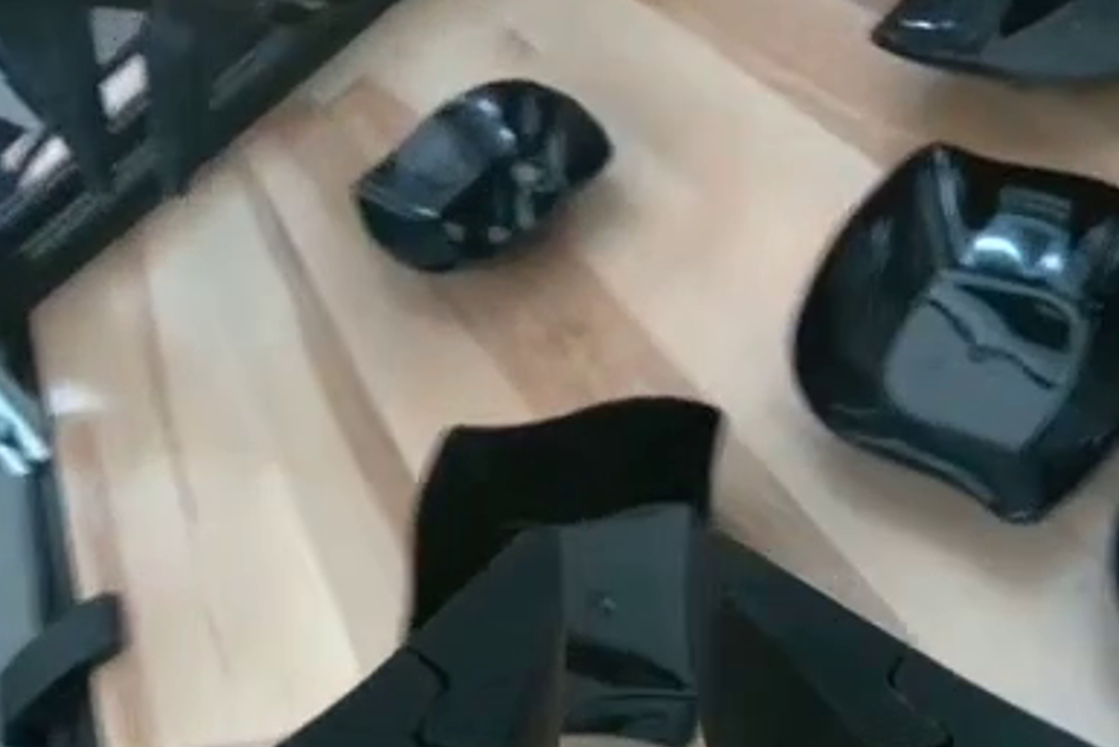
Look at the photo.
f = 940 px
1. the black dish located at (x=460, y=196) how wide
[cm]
8.1 centimetres
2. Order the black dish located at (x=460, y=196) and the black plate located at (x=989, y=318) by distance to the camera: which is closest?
the black plate
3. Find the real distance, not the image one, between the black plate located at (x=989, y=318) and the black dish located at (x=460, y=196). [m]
0.177 metres
